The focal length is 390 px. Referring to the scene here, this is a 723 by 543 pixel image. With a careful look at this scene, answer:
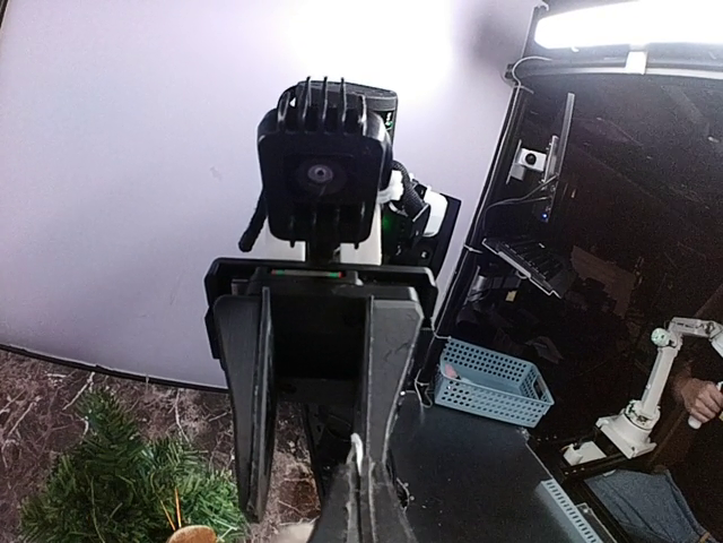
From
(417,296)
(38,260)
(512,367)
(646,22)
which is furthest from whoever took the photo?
(512,367)

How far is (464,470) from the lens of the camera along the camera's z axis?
65.0cm

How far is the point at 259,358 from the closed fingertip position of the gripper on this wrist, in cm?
5.6

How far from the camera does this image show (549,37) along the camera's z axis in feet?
1.540

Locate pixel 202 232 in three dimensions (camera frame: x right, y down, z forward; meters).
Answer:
(-0.261, -0.071, 0.645)

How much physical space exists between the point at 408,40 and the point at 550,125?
1.065ft

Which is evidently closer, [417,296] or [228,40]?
[417,296]

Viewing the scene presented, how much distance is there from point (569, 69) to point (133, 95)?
0.714 metres

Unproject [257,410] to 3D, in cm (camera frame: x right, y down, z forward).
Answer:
(-3.0, 4.4, 11.7)

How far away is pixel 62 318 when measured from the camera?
630 millimetres

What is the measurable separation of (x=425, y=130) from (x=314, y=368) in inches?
23.66

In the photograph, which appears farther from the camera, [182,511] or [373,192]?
[182,511]

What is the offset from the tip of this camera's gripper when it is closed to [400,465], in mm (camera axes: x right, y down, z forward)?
(84, 287, 537)

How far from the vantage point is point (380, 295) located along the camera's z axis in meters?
0.151

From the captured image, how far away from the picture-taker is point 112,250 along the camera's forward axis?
2.012 ft

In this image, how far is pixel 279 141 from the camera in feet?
0.322

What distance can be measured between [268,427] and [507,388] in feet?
3.282

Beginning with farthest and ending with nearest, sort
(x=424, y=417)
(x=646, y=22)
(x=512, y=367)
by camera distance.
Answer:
1. (x=512, y=367)
2. (x=424, y=417)
3. (x=646, y=22)

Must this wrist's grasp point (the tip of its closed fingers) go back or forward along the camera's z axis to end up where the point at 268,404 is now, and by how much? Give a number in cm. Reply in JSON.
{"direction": "forward", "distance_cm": 3.1}

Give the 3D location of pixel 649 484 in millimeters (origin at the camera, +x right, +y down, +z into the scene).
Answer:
(763, 542, 686)

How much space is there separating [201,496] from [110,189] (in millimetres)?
553

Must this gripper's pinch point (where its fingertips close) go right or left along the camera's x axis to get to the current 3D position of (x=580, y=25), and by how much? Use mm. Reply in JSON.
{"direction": "right", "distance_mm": 324}

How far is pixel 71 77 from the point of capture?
484 millimetres

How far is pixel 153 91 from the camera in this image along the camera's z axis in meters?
0.536

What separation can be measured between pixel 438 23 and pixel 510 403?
2.656ft

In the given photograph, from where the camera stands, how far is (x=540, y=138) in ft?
2.233

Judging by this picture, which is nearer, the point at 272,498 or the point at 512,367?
the point at 272,498
